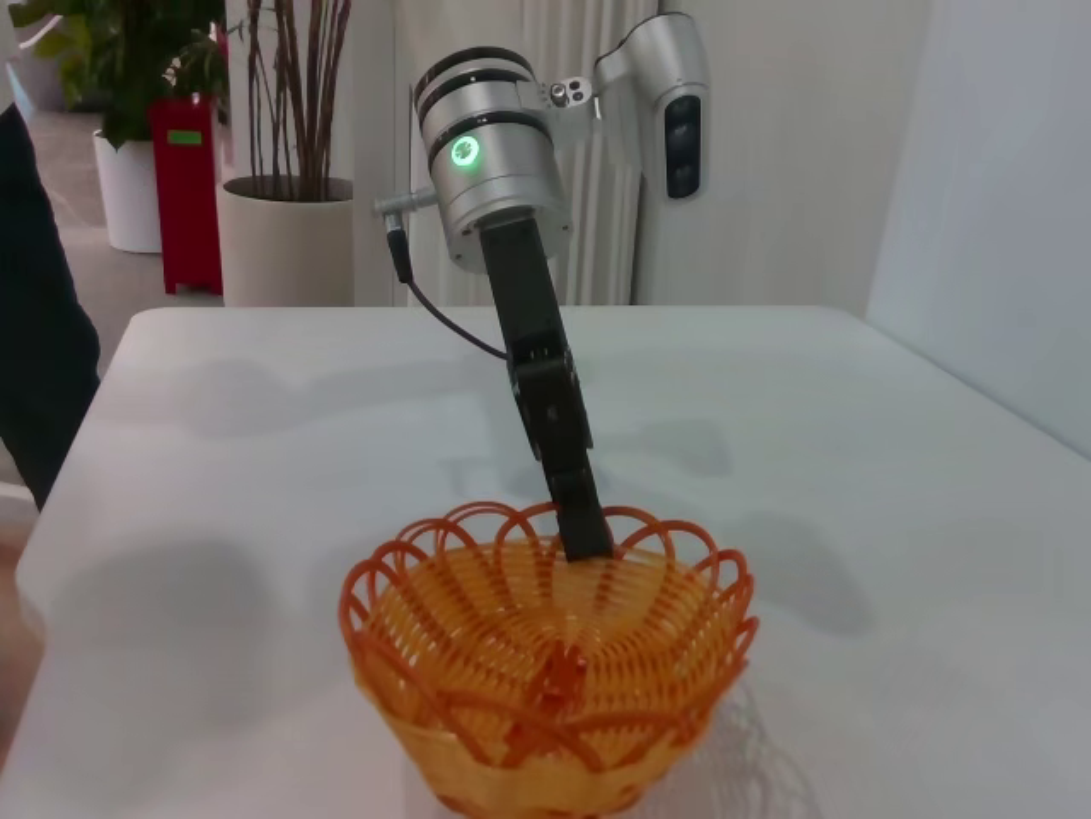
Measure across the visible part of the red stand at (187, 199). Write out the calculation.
Actual size ~ 57.5 cm
Opposite edges: (181, 100), (194, 285)
Size in the image = sqrt((194 - 181)**2 + (285 - 100)**2) = 185 px
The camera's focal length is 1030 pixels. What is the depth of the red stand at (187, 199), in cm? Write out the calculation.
Depth = focal length * actual size / size in the image = 1030 * 57.5 / 185 = 320.1 cm
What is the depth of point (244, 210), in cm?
225.2
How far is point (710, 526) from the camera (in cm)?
52.1
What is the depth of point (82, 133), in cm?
463.2
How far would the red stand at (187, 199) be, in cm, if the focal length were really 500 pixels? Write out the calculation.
Depth = focal length * actual size / size in the image = 500 * 57.5 / 185 = 155.4 cm
